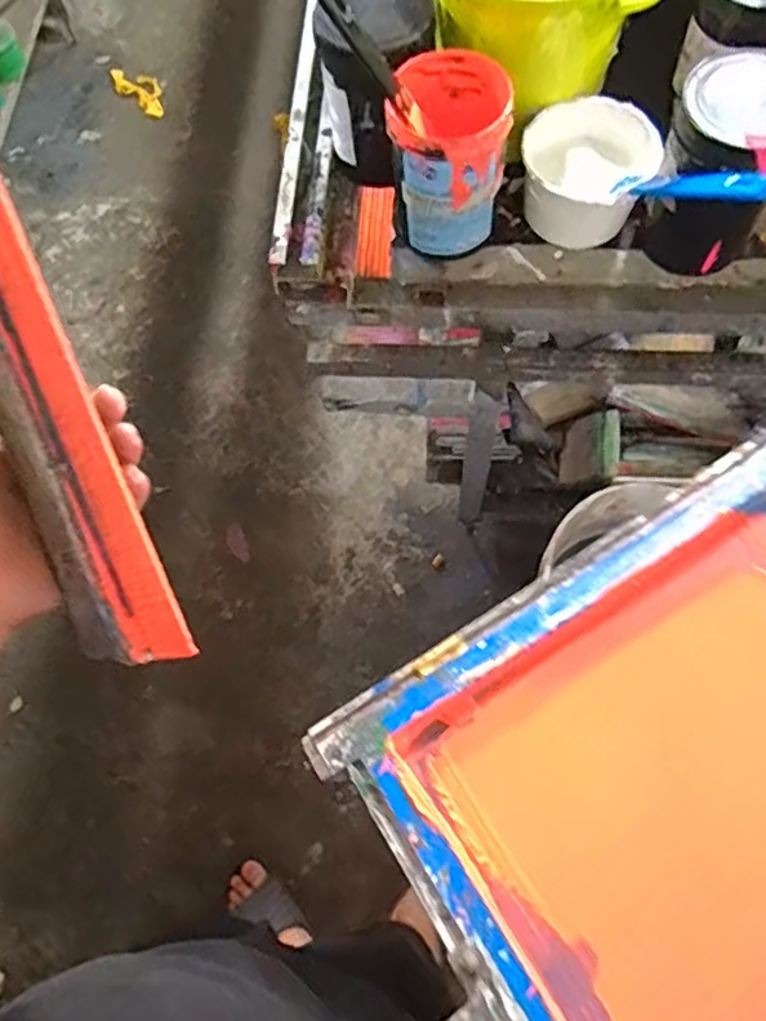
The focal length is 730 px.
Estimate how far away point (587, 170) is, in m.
0.68
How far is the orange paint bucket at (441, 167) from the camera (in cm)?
69.5
